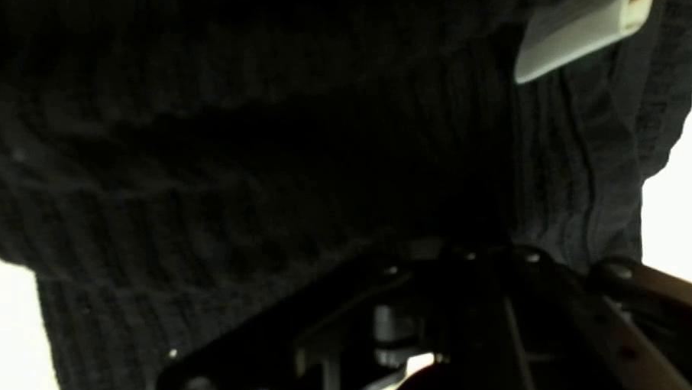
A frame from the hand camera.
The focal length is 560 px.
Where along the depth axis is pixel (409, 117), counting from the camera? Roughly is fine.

135mm

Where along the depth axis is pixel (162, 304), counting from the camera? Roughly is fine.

139mm

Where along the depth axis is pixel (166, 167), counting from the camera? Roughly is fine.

118mm

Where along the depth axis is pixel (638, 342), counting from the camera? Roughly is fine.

91mm

